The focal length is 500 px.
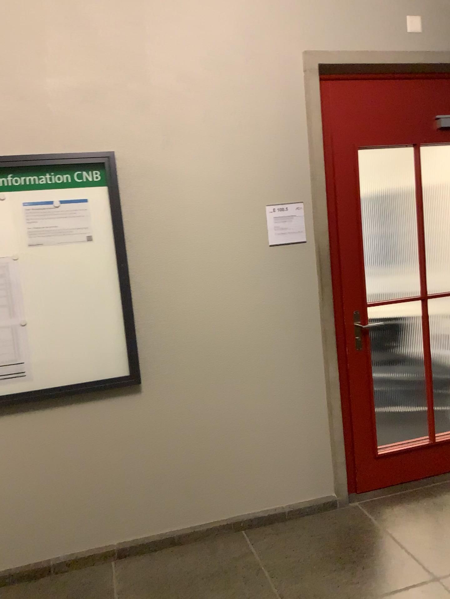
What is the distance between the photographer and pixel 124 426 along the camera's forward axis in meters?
2.48

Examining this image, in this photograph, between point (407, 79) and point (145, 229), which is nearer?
point (145, 229)

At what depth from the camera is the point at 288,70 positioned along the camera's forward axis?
8.42ft

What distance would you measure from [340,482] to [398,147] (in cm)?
191

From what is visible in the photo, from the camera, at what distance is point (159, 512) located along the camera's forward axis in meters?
2.56

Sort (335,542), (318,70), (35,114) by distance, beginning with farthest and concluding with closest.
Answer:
(318,70)
(335,542)
(35,114)

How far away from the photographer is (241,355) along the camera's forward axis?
2.61m

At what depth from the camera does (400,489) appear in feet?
9.50

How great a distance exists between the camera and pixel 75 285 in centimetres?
238

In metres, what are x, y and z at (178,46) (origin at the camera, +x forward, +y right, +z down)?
(2.42, -0.22, -1.20)

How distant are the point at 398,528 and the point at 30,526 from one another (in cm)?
182

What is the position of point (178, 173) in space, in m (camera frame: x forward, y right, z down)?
(2.47, -0.23, -0.59)

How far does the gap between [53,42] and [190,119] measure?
698 mm

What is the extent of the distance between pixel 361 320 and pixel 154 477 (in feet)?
4.63

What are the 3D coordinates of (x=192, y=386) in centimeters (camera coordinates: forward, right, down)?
(256, -16, 48)

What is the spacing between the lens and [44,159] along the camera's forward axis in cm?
229

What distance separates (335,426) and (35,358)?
5.29 ft

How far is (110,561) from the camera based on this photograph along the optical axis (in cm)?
243

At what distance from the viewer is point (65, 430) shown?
2408 millimetres

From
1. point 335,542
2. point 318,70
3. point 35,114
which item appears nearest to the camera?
point 35,114

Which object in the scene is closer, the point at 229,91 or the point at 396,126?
the point at 229,91

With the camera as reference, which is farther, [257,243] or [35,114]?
[257,243]

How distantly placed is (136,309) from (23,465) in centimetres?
91
